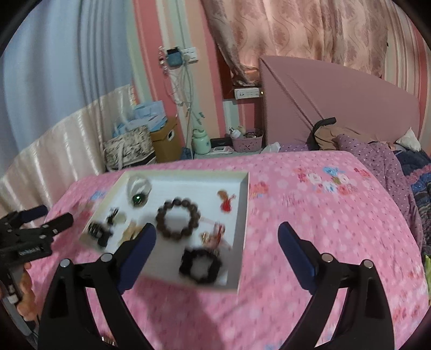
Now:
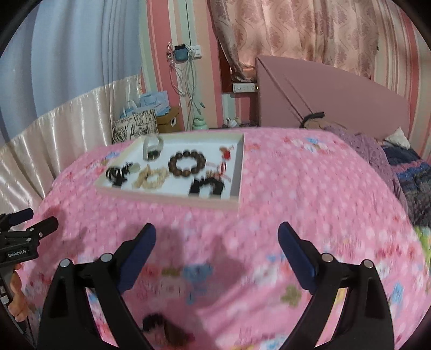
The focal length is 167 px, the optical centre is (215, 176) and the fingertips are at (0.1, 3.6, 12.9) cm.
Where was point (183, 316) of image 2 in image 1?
out of view
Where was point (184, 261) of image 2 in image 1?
[178, 346]
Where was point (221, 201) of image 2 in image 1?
[217, 285]
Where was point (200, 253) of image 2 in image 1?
[193, 341]
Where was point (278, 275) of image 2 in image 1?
out of view
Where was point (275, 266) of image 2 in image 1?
out of view
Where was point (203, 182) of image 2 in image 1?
[196, 253]
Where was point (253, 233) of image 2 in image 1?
[253, 321]
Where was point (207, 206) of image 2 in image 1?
[200, 291]
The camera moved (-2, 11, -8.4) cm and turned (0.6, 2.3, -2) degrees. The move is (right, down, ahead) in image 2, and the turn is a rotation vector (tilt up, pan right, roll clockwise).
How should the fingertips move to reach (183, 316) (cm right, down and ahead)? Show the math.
Match in image 1: out of view, so can't triangulate
Estimated depth ≈ 14.5 cm
Right of the camera ≈ -3.9 cm
Down from the camera ≈ 16.8 cm
From the fingertips = (right, down, depth) − fingertips = (-3.9, 16.8, 14.5) − (0.1, 3.6, 12.9) = (-4.0, 13.2, 1.6) cm
Between the fingers? no
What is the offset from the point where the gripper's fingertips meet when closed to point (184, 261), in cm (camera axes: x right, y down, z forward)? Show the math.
Match in image 1: (178, 346)
Lens distortion: too large to triangulate
Estimated depth ≈ 20.8 cm
Right of the camera ≈ -4.4 cm
Down from the camera ≈ 11.8 cm
From the fingertips = (right, down, depth) − fingertips = (-4.4, 11.8, 20.8) − (0.1, 3.6, 12.9) = (-4.5, 8.2, 7.9) cm
Between the fingers? no
